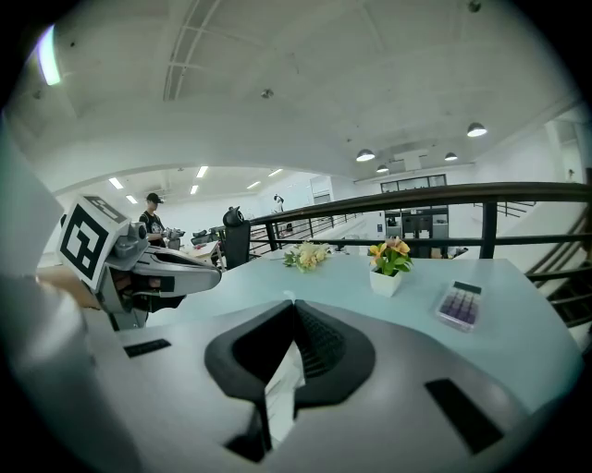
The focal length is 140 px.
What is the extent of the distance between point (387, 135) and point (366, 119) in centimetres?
116.1

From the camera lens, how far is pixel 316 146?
3.614 meters

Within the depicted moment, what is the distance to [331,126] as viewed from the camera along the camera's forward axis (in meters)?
3.194

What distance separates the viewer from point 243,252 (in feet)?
3.825

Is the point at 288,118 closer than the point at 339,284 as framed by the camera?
No

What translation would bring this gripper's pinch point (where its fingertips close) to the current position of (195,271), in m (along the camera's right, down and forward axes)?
(-0.112, -0.010, 0.033)

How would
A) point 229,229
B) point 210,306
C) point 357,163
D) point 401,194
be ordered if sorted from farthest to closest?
point 357,163, point 229,229, point 401,194, point 210,306

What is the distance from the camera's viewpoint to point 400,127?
300.6 centimetres

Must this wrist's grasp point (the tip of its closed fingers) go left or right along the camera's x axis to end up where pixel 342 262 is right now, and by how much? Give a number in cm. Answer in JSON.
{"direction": "right", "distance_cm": 19.9}

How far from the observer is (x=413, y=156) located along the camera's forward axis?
387.5cm

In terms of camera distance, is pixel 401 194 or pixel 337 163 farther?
pixel 337 163

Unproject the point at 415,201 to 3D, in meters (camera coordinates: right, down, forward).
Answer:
(0.487, -0.134, 0.466)

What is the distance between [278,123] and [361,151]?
7.153 feet

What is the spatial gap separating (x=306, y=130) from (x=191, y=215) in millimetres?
4802

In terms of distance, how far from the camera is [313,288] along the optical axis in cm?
42.2

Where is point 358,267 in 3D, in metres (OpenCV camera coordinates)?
(0.231, 0.126, 0.496)

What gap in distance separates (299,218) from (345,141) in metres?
4.438

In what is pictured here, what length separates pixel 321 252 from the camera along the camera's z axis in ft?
2.098

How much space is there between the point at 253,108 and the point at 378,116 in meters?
3.175

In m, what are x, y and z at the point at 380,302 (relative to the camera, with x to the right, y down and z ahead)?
(0.203, 0.167, 0.291)

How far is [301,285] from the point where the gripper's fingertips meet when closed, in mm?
365

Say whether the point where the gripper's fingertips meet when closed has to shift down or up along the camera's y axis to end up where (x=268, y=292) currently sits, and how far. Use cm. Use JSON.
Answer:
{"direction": "down", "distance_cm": 14.2}

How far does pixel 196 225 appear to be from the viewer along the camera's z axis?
177.68 inches

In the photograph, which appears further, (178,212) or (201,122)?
(178,212)

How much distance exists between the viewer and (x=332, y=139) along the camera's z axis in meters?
3.800

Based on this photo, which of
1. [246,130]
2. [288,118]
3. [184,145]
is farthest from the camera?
[288,118]

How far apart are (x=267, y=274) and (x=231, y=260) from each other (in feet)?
2.885
